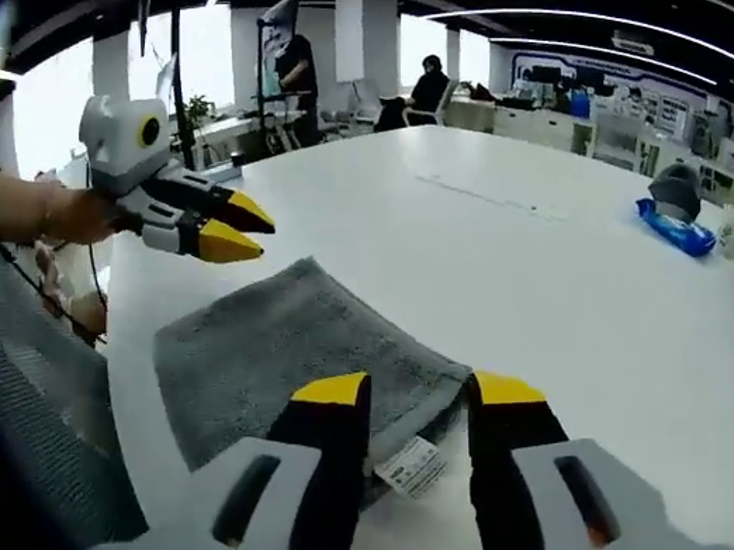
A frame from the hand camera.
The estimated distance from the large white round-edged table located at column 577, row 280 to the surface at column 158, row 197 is 42 centimetres.
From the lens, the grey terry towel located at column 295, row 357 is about 20 centimetres away.
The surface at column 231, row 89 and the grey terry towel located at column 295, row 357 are 467 centimetres apart.
